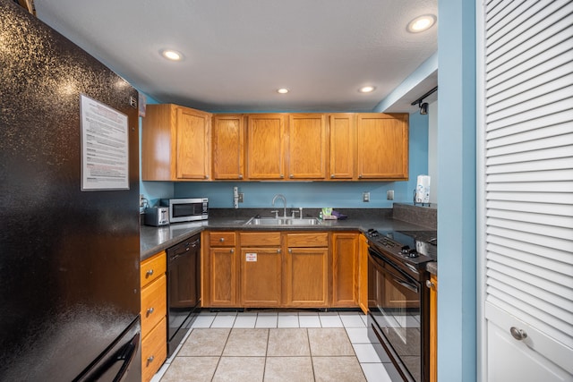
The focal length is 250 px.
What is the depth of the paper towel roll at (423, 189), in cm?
256.2
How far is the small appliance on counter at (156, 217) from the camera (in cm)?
243.6
